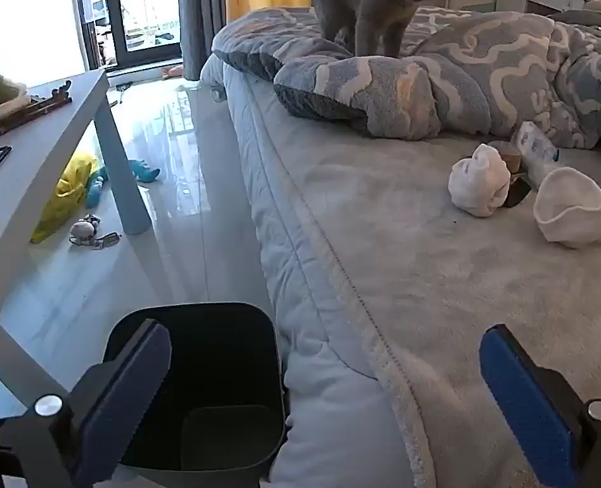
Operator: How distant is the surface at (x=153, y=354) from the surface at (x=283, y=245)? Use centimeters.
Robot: The distance is about 34.7 centimeters.
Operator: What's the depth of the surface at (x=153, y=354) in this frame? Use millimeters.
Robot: Roughly 99 millimeters from the viewpoint.
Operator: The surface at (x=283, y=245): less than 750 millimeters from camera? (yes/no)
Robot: Yes
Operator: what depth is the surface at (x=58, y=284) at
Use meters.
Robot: 0.886 meters.
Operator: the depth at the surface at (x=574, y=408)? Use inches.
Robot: About 2.6 inches.
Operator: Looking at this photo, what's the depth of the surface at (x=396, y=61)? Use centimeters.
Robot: It's 43.2 centimeters away.
